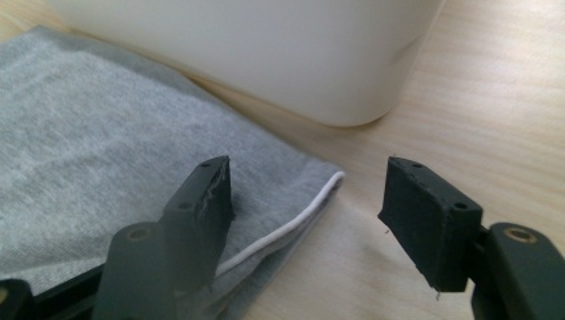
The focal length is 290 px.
Going by depth from the camera, is the white bin at (267, 54) the nearer one relative to the spot at (508, 262)?
A. Yes
B. No
B. No
Who's farther from the camera here, the spot at (535, 304) or the spot at (427, 254)?
A. the spot at (535, 304)
B. the spot at (427, 254)
B. the spot at (427, 254)
Depth of the spot at (283, 195) from the viewer?
A. 5 centimetres
B. 11 centimetres
B. 11 centimetres
If you measured straight from the white bin at (267, 54) to the spot at (427, 254) with a ruler, what would you get?
A. 4 centimetres
B. 10 centimetres
B. 10 centimetres
From the spot at (283, 195), how far is the spot at (253, 27)?
A. 4 centimetres
B. 7 centimetres
B. 7 centimetres
How far away from the viewer does the spot at (459, 172) sit?
A. 7 centimetres
B. 13 centimetres
B. 13 centimetres
So how far away from us is the spot at (253, 27) in this picture?
A. 12 centimetres
B. 20 centimetres
C. 7 centimetres
D. 36 centimetres
A. 12 centimetres
